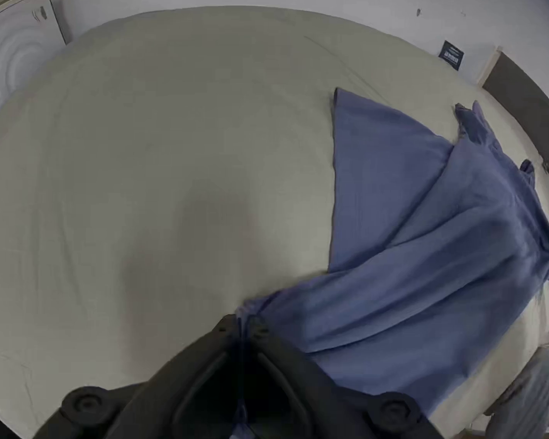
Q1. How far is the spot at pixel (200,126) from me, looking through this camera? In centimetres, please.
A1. 18.0 cm

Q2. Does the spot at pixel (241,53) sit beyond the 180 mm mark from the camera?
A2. yes

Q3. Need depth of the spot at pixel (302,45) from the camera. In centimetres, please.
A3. 31.6 cm

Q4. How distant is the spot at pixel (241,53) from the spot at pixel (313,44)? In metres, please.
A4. 0.165 m

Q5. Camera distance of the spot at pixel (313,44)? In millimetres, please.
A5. 330 mm

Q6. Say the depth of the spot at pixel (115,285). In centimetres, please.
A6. 11.3 cm

